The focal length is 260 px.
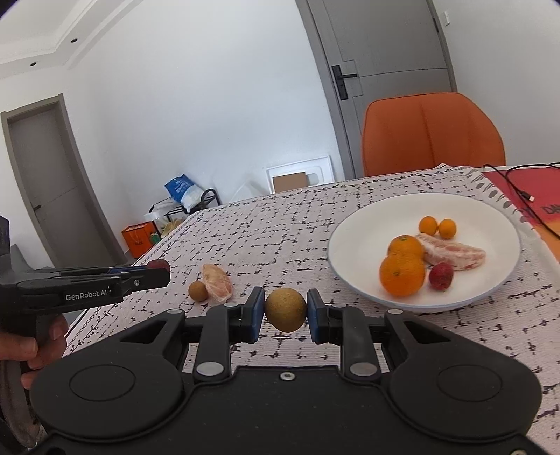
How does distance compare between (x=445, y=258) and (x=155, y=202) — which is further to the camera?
(x=155, y=202)

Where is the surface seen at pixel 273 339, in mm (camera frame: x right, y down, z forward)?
(-13, 99, 225)

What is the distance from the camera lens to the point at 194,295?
30.1 cm

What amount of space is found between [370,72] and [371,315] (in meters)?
1.62

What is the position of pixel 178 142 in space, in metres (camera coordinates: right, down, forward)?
(-0.881, -0.719, 1.897)

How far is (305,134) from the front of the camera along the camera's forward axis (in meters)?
1.67

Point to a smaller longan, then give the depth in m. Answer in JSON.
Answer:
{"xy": [198, 291], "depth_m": 0.301}

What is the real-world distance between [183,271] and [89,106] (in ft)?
8.98

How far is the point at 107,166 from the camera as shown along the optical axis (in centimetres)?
216.0

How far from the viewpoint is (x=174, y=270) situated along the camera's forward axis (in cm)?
39.0

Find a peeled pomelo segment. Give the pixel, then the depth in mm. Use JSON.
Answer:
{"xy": [217, 281], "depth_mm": 293}

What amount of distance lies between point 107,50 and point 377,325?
2836mm

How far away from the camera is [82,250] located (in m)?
2.03

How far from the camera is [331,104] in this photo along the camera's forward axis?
4.986ft

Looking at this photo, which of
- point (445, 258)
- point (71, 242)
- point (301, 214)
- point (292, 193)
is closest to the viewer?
point (445, 258)

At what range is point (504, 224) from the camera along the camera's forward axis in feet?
0.67

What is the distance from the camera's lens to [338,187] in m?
0.52

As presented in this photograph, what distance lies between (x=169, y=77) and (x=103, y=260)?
6.384 ft

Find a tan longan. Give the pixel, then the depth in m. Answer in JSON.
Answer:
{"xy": [285, 309], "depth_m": 0.117}

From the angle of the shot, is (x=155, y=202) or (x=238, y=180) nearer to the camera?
(x=238, y=180)
